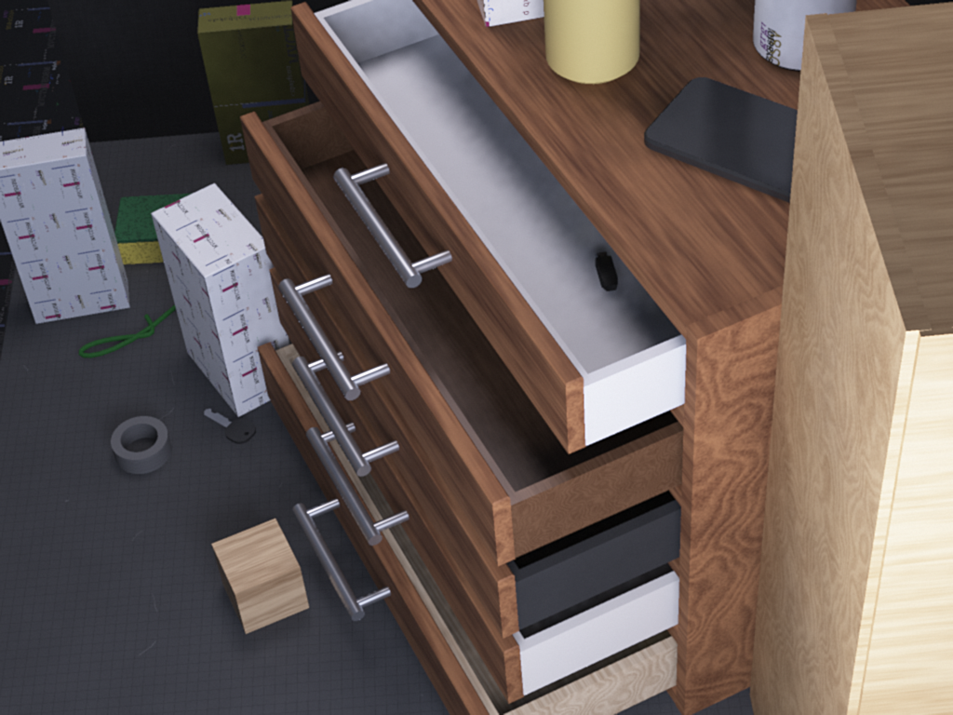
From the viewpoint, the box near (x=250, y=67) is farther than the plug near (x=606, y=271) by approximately 0.53m.
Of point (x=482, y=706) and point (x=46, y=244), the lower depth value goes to point (x=482, y=706).
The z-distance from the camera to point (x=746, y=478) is 1.22m.
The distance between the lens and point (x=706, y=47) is 1.27m.
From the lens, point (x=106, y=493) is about 1.58m away.
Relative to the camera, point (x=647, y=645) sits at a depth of 1.42m.
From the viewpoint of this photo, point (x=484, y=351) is 1.31m away.
